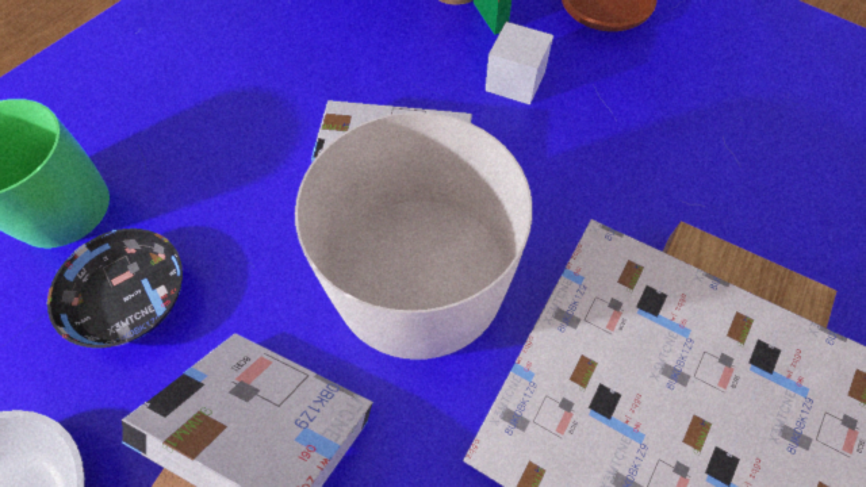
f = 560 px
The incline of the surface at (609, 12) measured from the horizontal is 0 deg.
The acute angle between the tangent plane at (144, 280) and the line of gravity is 90 deg.
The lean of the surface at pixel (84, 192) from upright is 5 deg.
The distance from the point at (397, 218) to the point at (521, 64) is 13 centimeters.
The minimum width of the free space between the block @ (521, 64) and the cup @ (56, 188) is 26 centimeters.
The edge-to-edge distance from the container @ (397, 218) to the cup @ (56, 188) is 14 centimeters.
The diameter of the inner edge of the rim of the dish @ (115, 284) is 7 centimeters.
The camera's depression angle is 61 deg.
